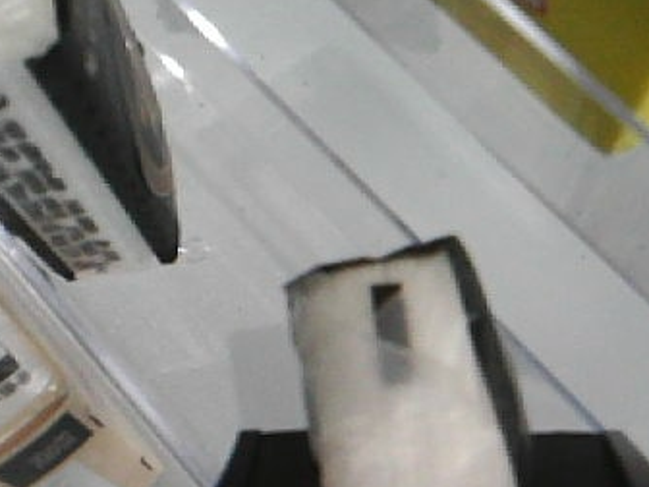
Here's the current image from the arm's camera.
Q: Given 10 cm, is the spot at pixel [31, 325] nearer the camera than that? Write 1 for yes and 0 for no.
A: 0
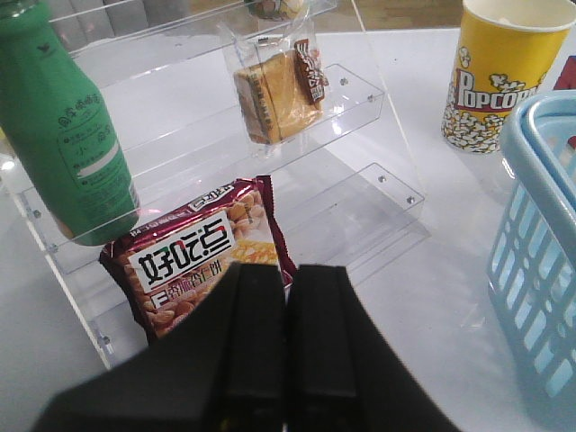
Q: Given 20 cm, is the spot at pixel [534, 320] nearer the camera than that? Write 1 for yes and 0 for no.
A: 0
